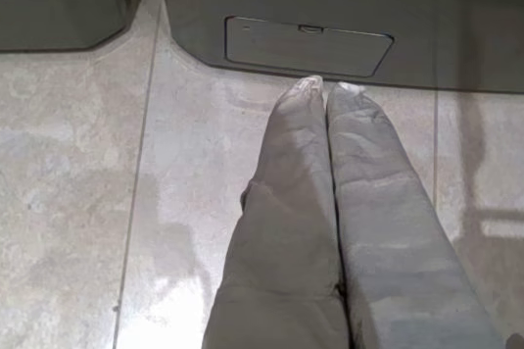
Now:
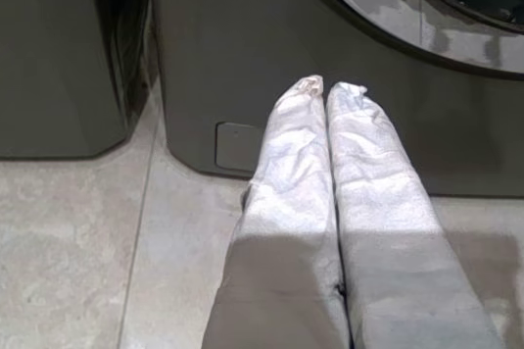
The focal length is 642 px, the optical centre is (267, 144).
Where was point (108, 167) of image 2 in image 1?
[107, 59]
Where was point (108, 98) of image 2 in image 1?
out of view
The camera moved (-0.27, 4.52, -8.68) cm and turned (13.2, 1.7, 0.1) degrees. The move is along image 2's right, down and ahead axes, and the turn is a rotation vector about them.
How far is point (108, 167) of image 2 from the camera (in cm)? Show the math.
Match in image 1: (107, 59)
Lens distortion: small
With the camera's turn undone = (107, 59) rotated by (-13.2, -1.7, -0.1) degrees = (87, 208)
Disparity in y = 208 - 167 = 41 px
Pixels from centre = 208 - 144 = 64 px
Depth = (focal length * move down - pixels from centre * move ahead) / disparity = (642 * 4.52 - 64 * (-8.68)) / 41 = (2901.84 - (-555.52)) / 41 = 3457.36 / 41 = 84.3 cm
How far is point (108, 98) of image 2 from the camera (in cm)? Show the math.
Match in image 1: out of view, so can't triangulate
Depth ~ 73.9 cm
